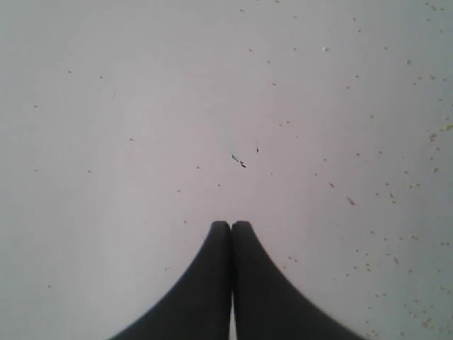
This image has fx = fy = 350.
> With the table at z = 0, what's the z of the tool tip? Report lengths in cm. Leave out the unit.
14.8
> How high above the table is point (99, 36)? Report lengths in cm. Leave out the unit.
0.0
